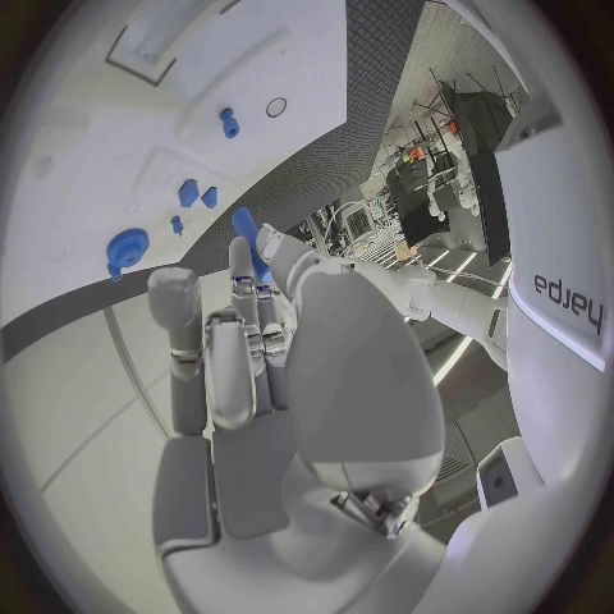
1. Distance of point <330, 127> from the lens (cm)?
Looks like 18.7 cm.
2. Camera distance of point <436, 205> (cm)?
Somewhere near 158.4 cm.
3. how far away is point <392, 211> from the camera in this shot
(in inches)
It's 100.1 in away.
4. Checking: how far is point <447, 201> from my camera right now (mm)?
The camera is 1394 mm from point <447, 201>.
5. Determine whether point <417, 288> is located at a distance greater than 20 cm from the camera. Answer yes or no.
yes
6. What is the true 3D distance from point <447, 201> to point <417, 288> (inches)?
That's roughly 76.1 in.
